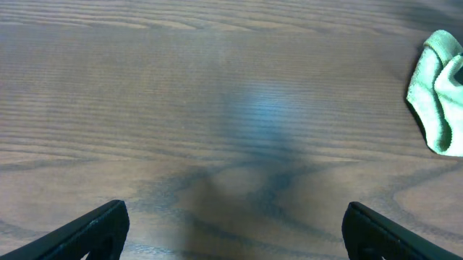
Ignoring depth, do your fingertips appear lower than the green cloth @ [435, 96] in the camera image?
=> yes
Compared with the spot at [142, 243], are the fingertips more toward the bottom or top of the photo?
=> top
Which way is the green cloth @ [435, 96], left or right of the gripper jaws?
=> right
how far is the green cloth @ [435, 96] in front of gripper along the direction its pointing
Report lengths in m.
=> 0.182
